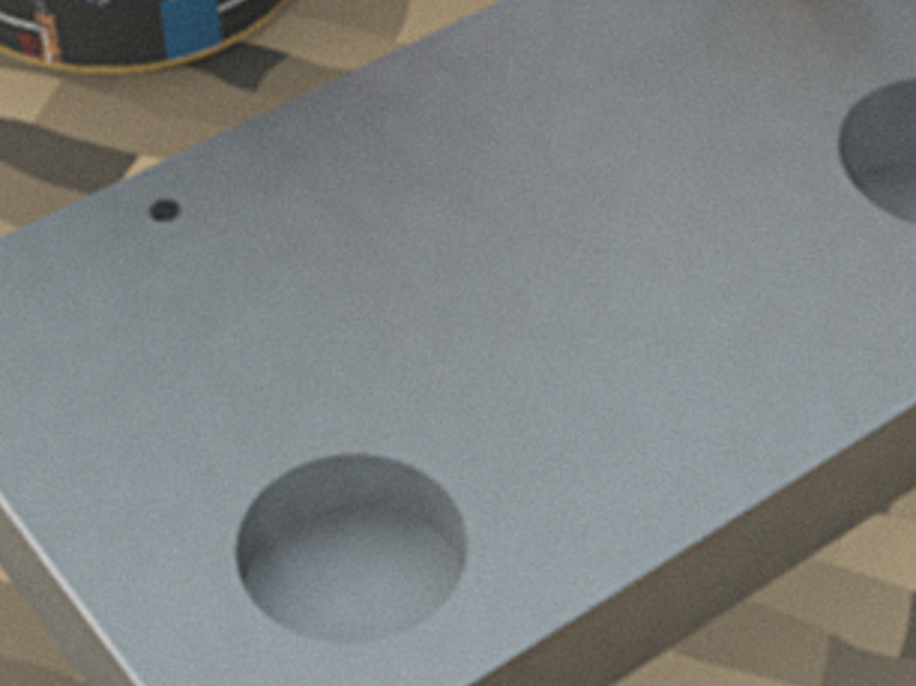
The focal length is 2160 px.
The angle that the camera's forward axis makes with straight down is 41°.
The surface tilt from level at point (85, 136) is 0°.
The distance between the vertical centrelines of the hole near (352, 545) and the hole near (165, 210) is 0.07 m.
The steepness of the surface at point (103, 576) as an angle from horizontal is 0°.
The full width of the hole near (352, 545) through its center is 0.03 m.
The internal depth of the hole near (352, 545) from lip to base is 0.01 m.
